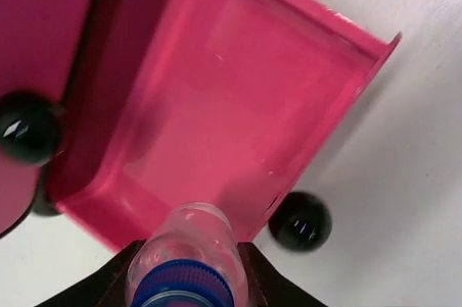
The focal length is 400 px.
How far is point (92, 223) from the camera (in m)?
0.25
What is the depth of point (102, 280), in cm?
10.1
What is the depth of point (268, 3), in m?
0.17
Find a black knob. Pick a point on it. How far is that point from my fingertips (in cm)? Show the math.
Where the fingertips would meet: at (192, 249), depth ~ 14.9 cm
Black knob: at (25, 123), depth ~ 15.1 cm
Forward = object depth - fingertip depth = 15.1 - 14.9 = 0.2 cm
Right of the fingertips ~ -6.4 cm
Down from the fingertips ~ -4.7 cm
Distance = sqrt(forward**2 + right**2 + down**2) = sqrt(0.2**2 + (-6.4)**2 + (-4.7)**2) = 7.9 cm
